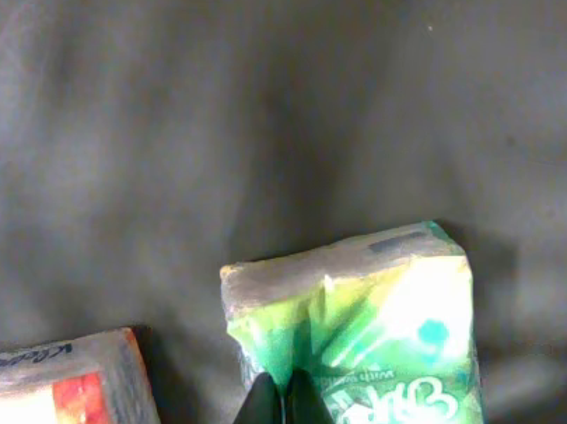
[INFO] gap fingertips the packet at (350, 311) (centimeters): 2
